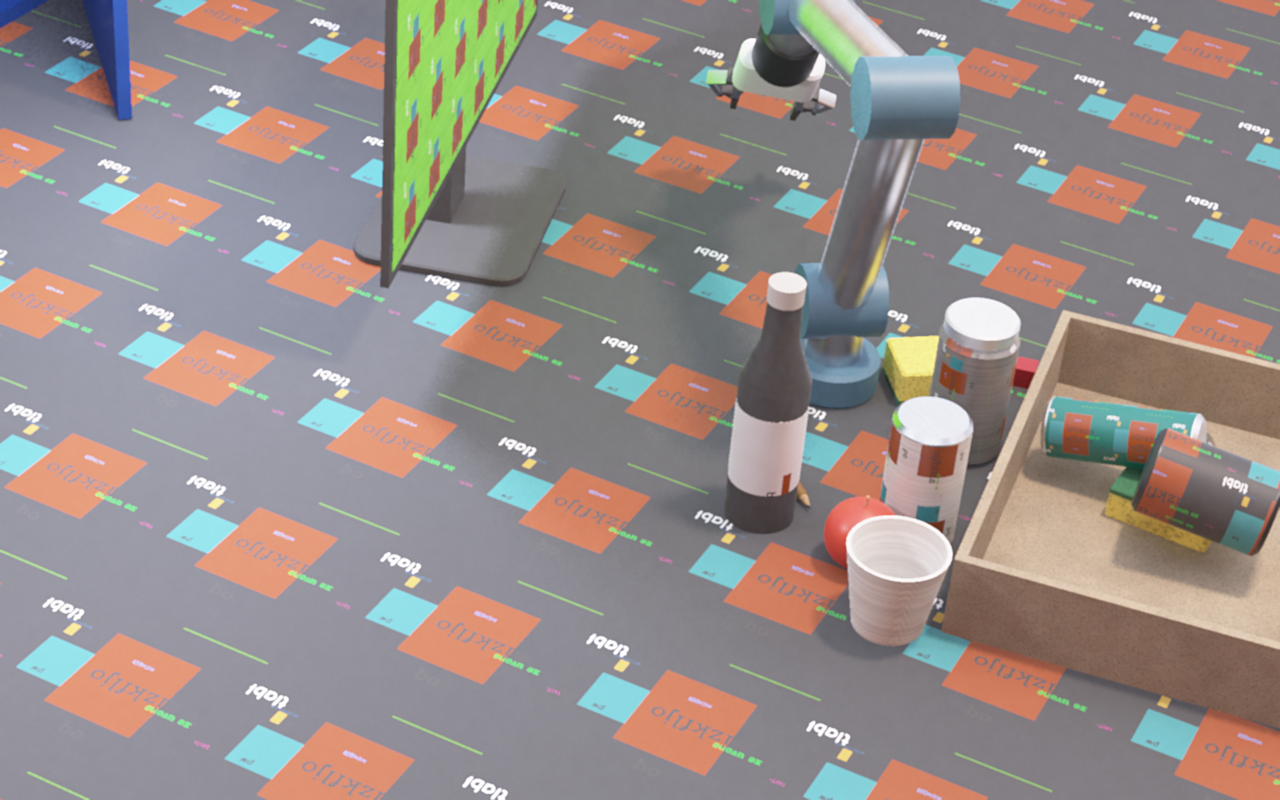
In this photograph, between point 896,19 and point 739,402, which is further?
point 896,19

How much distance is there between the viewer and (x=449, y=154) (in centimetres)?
241.3

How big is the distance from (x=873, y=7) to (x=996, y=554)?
1023 millimetres

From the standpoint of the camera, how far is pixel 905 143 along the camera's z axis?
208.6cm

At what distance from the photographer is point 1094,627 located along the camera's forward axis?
2.022 metres

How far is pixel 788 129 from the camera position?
9.006ft

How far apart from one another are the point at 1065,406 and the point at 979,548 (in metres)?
0.187

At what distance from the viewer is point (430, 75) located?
227.9 cm

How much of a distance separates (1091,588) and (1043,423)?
16.5 centimetres

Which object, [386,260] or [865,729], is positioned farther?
[386,260]

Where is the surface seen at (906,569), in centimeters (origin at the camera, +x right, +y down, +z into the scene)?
(21.5, 13.7, 208.7)

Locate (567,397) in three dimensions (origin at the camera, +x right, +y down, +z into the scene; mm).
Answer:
(-65, -2, 2308)

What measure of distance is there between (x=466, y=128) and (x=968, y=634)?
0.737 meters

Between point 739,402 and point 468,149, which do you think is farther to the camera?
point 468,149

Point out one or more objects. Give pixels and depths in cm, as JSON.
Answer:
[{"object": "cup", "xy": [894, 577], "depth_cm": 209.3}, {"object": "bottle", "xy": [770, 417], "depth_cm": 209.7}]

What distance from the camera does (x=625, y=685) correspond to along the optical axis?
199.6 cm

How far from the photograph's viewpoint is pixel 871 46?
83.48 inches

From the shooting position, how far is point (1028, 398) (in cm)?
222.7
